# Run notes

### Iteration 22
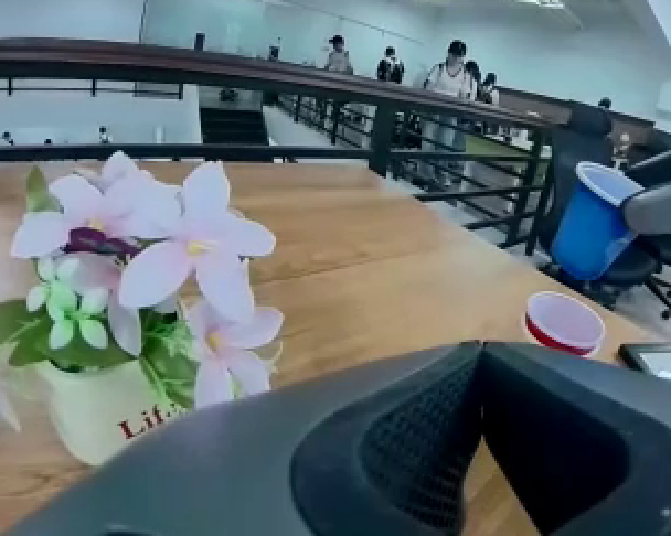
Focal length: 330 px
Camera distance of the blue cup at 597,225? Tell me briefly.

It's about 17 cm away.

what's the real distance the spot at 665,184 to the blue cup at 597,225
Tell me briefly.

Roughly 6 cm in a straight line.

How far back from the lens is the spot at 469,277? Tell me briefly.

Somewhere near 47 cm.


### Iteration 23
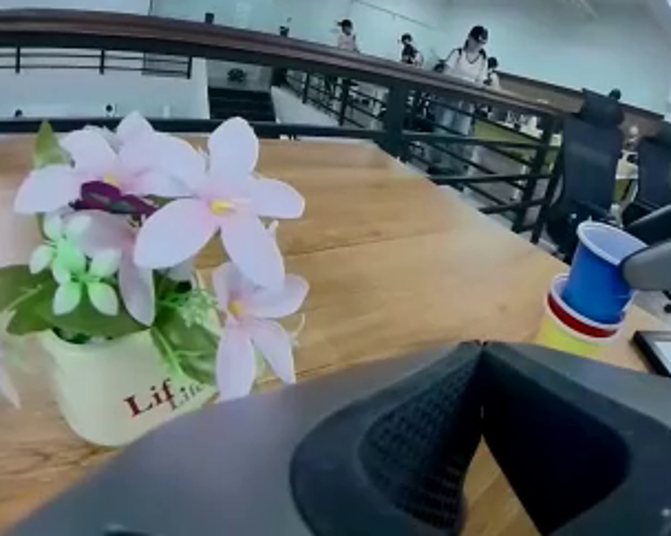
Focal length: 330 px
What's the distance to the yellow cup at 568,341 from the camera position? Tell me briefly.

Approximately 23 cm.

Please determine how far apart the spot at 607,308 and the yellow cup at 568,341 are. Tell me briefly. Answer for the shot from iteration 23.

About 5 cm, straight-line.

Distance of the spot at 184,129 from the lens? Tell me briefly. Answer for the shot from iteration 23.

Maybe 81 cm.

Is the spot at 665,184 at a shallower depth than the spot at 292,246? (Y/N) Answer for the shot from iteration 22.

Y.

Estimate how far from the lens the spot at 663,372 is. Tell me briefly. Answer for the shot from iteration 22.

27 cm, roughly.

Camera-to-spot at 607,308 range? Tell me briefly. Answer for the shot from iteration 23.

I'd say 20 cm.

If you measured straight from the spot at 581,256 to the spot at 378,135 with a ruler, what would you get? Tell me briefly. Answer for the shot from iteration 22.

That's roughly 97 cm.

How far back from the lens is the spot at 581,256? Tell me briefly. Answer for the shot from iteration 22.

20 cm or so.

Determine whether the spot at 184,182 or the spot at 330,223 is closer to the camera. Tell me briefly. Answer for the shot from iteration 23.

The spot at 184,182, by the look of it.

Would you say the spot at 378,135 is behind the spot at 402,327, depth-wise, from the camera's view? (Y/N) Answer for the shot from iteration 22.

Y.

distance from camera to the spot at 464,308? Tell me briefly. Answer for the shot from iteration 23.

About 36 cm.

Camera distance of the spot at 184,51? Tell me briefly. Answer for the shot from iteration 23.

Approximately 69 cm.

